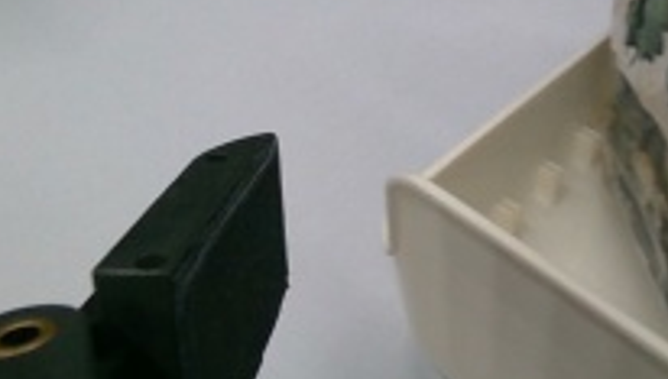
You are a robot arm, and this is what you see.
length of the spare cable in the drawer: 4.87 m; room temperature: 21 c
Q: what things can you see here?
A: a gripper finger, a bin and a patterned item
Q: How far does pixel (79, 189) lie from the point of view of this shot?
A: Roughly 29.9 centimeters
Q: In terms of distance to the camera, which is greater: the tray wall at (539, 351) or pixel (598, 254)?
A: Pixel (598, 254)
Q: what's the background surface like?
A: it's a plain, pale grey surface.
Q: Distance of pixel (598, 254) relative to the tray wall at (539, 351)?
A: Roughly 8.9 centimeters
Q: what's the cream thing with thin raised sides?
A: a plastic bin or tray
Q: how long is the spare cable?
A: 4.87 m
